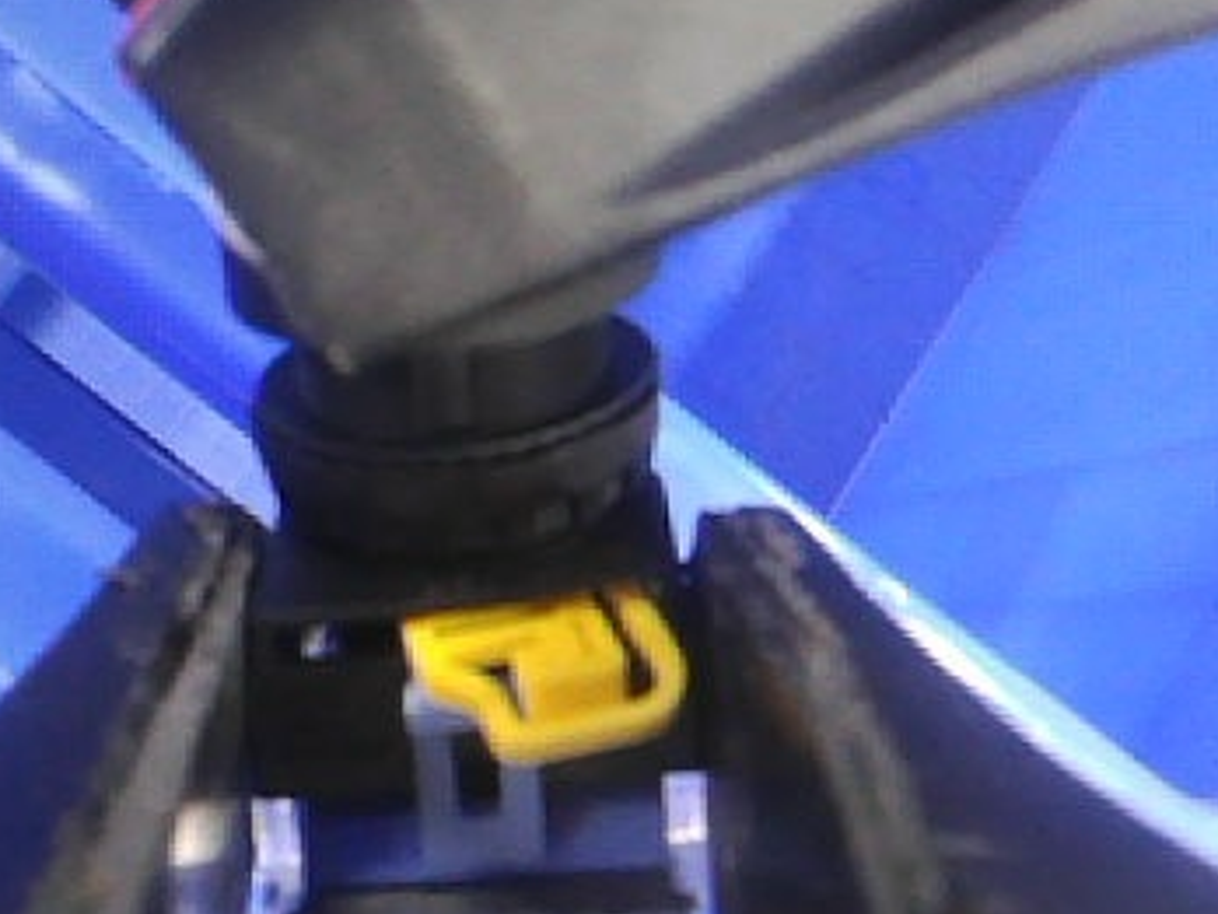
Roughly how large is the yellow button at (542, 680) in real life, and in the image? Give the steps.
Real size: about 1.5 cm
Edges: (431, 695), (685, 663)
Apparent size = sqrt((685 - 431)^2 + (695 - 663)^2) = 256 px
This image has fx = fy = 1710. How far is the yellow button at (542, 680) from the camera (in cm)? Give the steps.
Depth = focal length * real size / apparent size = 1710 * 1.5 / 256 = 10.0 cm
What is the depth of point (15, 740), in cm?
8.2
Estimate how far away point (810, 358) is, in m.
0.365
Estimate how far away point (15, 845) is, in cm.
7.2
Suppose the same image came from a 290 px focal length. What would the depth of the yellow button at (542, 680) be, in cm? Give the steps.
Depth = focal length * real size / apparent size = 290 * 1.5 / 256 = 1.7 cm
